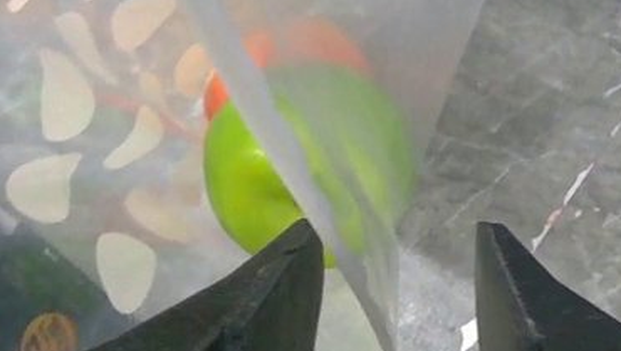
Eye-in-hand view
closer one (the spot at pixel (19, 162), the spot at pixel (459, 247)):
the spot at pixel (459, 247)
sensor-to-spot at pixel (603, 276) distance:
33.9cm
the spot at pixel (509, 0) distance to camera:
35.5cm
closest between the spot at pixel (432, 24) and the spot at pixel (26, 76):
the spot at pixel (432, 24)
